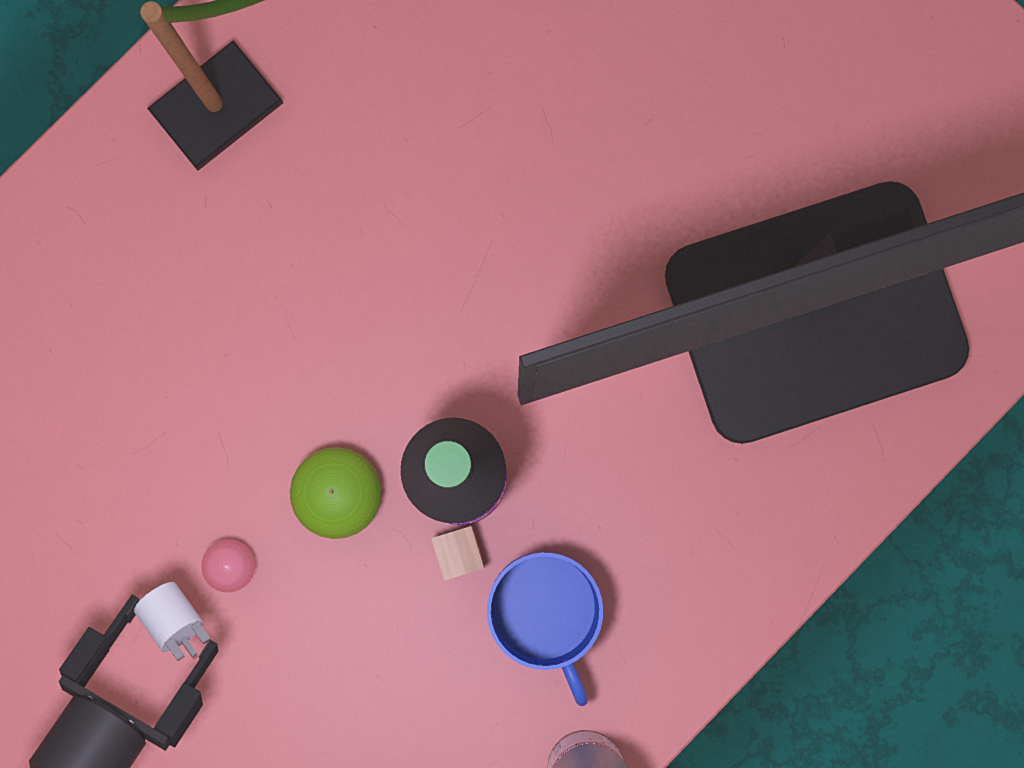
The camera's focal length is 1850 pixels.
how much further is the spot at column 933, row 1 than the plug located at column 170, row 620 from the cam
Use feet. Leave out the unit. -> 0.7
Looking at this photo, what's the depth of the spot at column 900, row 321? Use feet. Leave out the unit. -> 5.0
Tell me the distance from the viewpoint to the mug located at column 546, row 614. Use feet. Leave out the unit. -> 4.9
